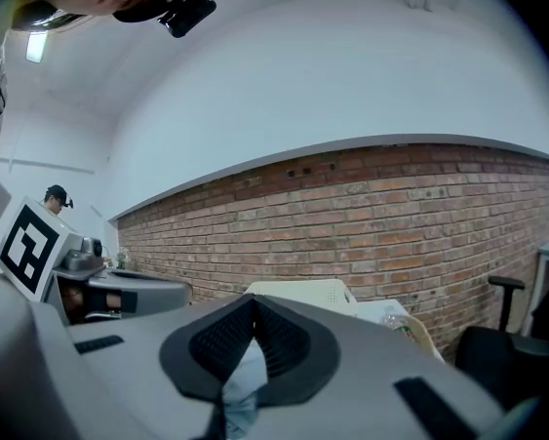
Looking at this photo, what's the depth of the surface at <378, 114> (centimeters)? A rough figure will do. Write numbers in words.
Answer:
forty-six centimetres
Any idea how far the surface at <175, 274> is from the surface at <271, 167> (centimeters)? A rough figure will do. Write numbers in words.
Answer:
one hundred two centimetres
How much distance separates the camera from the surface at <175, 274> (centimeters)? A rough figure will do. Write numbers in words.
Answer:
ninety-three centimetres
what is distance of the surface at <258, 151> to the camera
Use centimeters. A rough figure will do. Write numbers in words.
Answer:
sixty centimetres
nearer the camera? the surface at <190, 230> or the surface at <338, 214>
Answer:
the surface at <338, 214>
